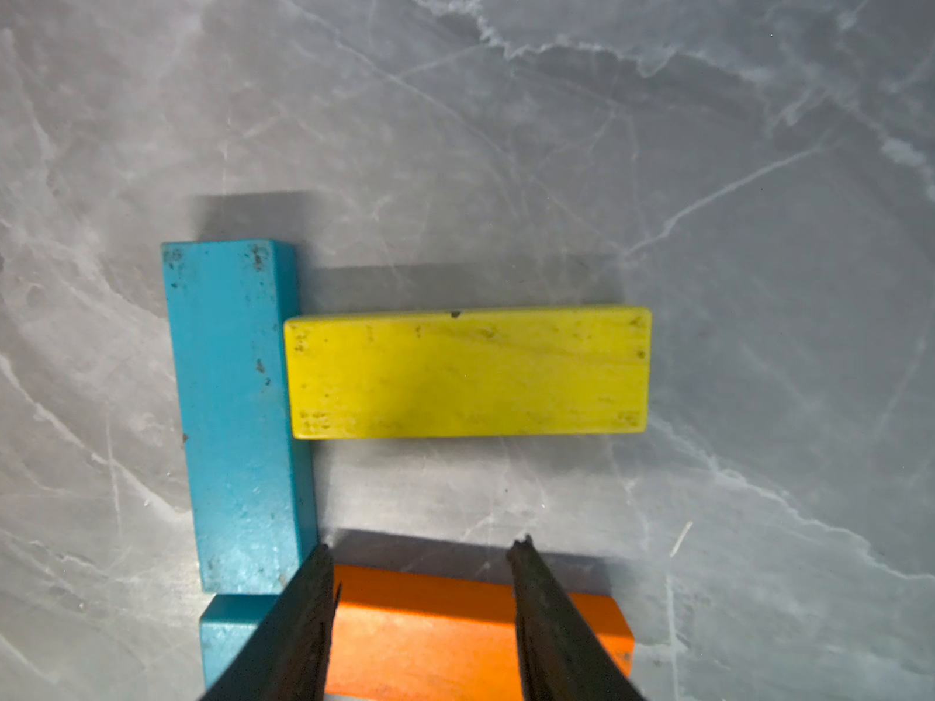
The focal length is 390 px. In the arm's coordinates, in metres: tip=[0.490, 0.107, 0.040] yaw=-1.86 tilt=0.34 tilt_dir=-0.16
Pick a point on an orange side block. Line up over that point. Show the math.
Orange side block: at (422, 634)
Where the gripper would land: (431, 510)
Gap right in the picture ≈ -0.001 m
Gap up in the picture ≈ -0.027 m
Picture right, in the arm's axes = (cos(yaw), sin(yaw)) = (cos(-1.86), sin(-1.86)) = (-0.285, -0.958)
Picture up, in the arm's axes = (-sin(yaw), cos(yaw)) = (0.958, -0.285)
Move = gap right * picture right + gap up * picture up = -0.001 * (-0.285, -0.958) + (-0.027) * (0.958, -0.285) = (-0.026, 0.009) m
Goal = tip + move = (0.490, 0.107) + (-0.026, 0.009) = (0.464, 0.116) m
Distance to move = sqrt((-0.026)^2 + 0.009^2) = 0.028 m
Lined up already (within 0.02 m)? 0.028 >= 0.02, so no
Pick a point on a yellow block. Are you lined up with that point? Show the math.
Yellow block: at (477, 371)
Where the gripper would land: (431, 510)
Gap right in the picture ≈ 0.012 m
Gap up in the picture ≈ 0.043 m
Picture right, in the arm's axes = (cos(yaw), sin(yaw)) = (cos(-1.86), sin(-1.86)) = (-0.285, -0.958)
Picture up, in the arm's axes = (-sin(yaw), cos(yaw)) = (0.958, -0.285)
Move = gap right * picture right + gap up * picture up = 0.012 * (-0.285, -0.958) + 0.043 * (0.958, -0.285) = (0.038, -0.024) m
Goal = tip + move = (0.490, 0.107) + (0.038, -0.024) = (0.528, 0.083) m
Distance to move = sqrt(0.038^2 + (-0.024)^2) = 0.045 m
Lined up (within 0.02 m)? 0.045 >= 0.02, so no
